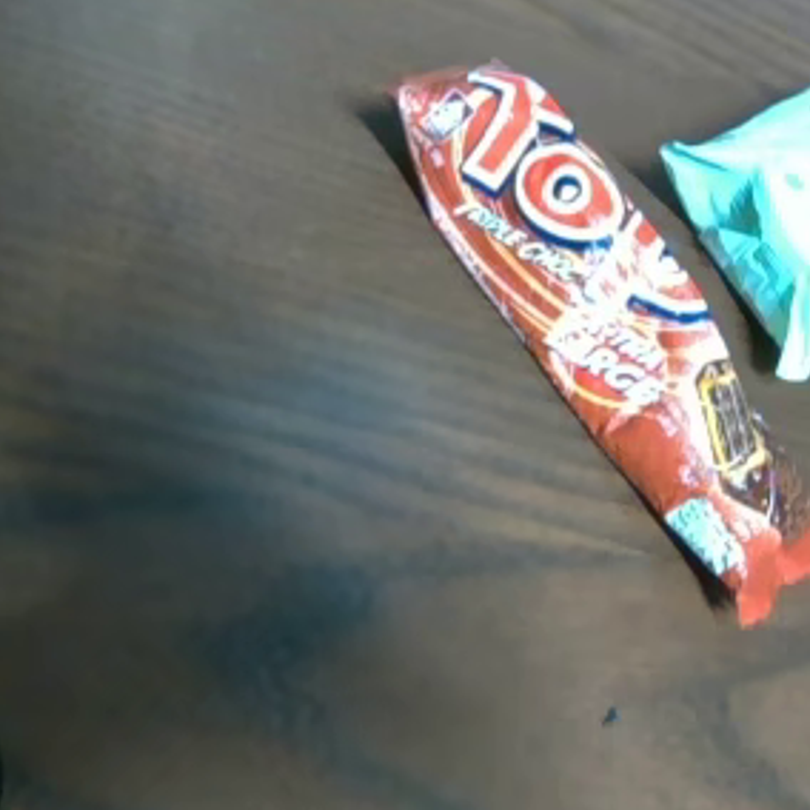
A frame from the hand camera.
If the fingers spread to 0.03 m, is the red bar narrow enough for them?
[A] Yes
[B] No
[B]

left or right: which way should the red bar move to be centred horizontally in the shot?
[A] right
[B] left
[B]

